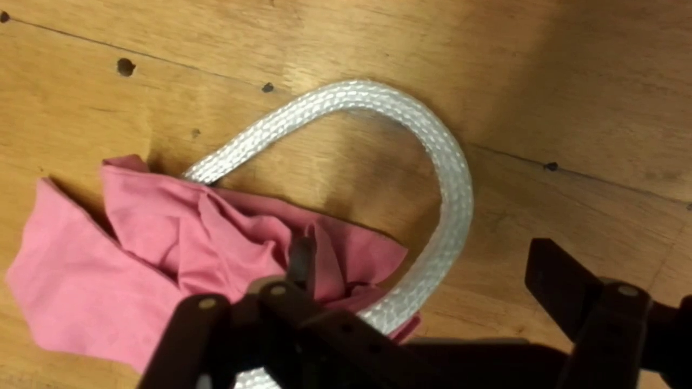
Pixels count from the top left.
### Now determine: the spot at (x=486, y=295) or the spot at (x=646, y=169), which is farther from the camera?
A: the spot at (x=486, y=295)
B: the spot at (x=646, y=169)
A: the spot at (x=486, y=295)

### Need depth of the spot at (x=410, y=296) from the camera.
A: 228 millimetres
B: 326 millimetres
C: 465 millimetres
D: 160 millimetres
D: 160 millimetres

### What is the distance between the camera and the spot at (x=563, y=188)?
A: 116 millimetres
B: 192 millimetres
B: 192 millimetres

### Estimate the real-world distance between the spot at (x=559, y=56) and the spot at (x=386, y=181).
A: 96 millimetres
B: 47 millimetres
A: 96 millimetres

